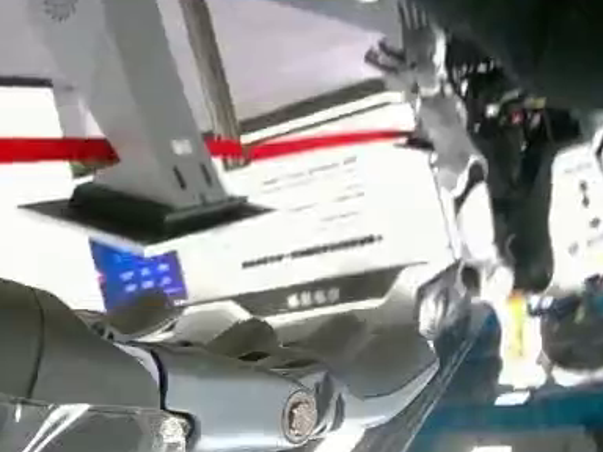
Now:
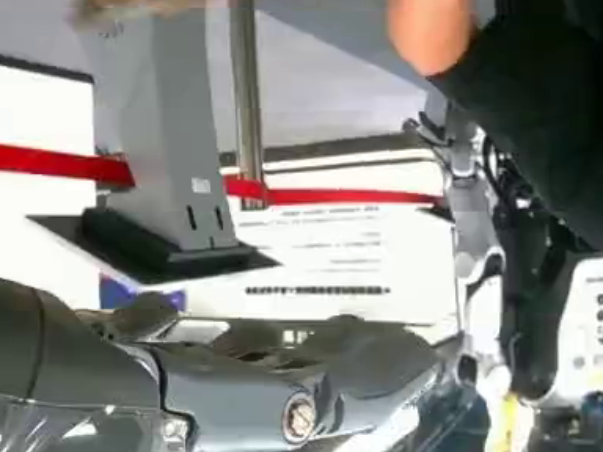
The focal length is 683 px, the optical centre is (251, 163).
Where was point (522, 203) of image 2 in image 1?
[492, 110]
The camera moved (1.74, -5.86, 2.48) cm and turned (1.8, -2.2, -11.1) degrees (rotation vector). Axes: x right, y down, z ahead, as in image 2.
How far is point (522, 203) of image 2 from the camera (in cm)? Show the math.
Match in image 1: (492, 110)
Lens distortion: small
Without the rotation = (492, 110) rotated by (-1.8, 2.2, 11.1) degrees = (525, 181)
Parallax in y = 181 - 203 = -22 px
Pixels from centre = 181 - 163 = 18 px
Depth = (focal length × move down - pixels from centre × move ahead) / parallax = (683 × (-5.86) - 18 × 2.48) / (-22) = (-4002.38 - 44.64) / (-22) = -4047.02 / (-22) = 184.0 cm
